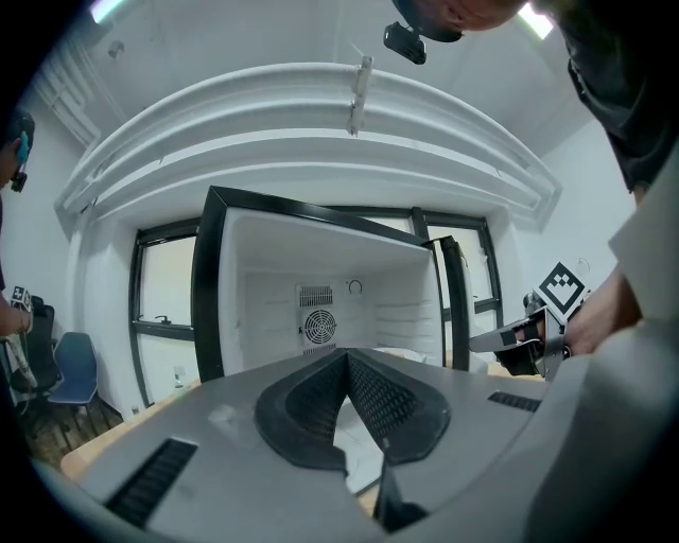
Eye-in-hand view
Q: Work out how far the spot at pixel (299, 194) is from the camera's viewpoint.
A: 97.9 cm
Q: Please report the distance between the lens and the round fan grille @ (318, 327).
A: 36.3 cm
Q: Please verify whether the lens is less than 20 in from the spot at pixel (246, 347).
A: Yes
